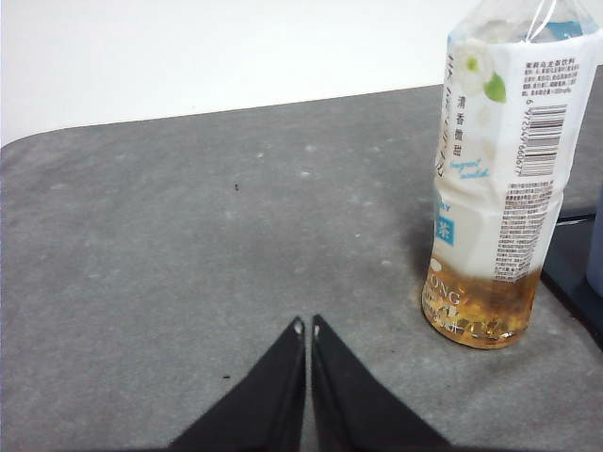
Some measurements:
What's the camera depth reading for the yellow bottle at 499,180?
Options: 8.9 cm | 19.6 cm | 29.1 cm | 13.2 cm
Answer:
19.6 cm
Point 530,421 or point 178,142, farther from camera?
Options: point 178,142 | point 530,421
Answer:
point 178,142
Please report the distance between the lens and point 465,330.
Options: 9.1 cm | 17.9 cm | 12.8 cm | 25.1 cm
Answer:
25.1 cm
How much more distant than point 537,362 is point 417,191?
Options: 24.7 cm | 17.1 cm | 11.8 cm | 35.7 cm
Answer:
17.1 cm
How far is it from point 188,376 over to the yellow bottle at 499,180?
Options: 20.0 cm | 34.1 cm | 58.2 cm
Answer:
20.0 cm
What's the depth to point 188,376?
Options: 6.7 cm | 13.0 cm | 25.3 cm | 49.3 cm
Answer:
25.3 cm
